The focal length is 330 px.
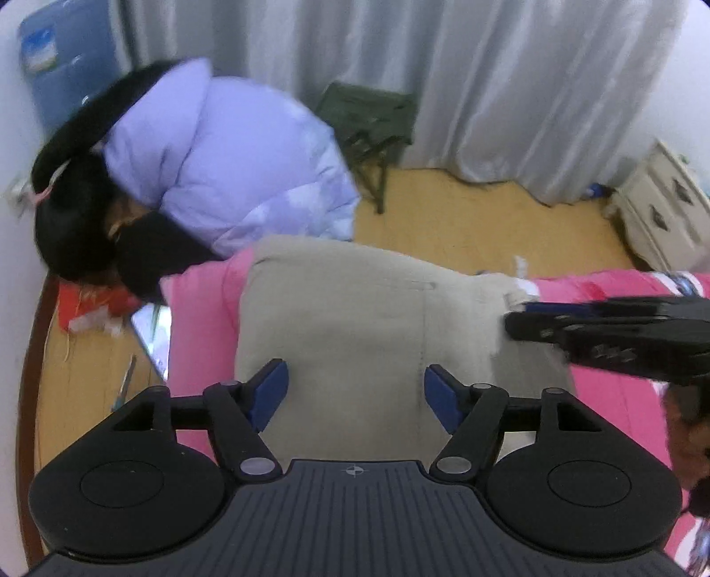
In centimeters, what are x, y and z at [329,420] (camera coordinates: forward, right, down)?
(14.4, -1.1, 5.6)

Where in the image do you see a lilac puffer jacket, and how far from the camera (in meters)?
[231, 169], 0.388 meters

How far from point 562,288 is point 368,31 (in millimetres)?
885

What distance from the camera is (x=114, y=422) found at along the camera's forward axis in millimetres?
68

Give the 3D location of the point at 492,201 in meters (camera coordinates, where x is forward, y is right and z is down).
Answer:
(1.157, 0.516, -0.360)

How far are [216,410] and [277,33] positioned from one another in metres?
0.947

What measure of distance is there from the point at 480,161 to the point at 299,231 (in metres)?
0.964

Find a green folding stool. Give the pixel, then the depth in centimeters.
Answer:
(368, 116), 85.7 centimeters

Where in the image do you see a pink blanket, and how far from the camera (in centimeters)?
(200, 337), 25.0 centimeters

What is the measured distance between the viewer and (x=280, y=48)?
71.4 centimetres

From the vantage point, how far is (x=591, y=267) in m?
1.099

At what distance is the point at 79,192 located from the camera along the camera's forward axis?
31.4 cm

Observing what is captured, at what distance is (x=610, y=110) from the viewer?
848mm

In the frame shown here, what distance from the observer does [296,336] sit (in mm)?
159

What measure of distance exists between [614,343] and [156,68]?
62.2cm

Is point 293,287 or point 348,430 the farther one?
point 293,287

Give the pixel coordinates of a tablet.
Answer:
(153,337)

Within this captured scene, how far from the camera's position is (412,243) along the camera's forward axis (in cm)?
97.9

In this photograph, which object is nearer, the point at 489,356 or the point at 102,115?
the point at 489,356

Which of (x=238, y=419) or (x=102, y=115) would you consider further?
(x=102, y=115)

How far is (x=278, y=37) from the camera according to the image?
680 mm
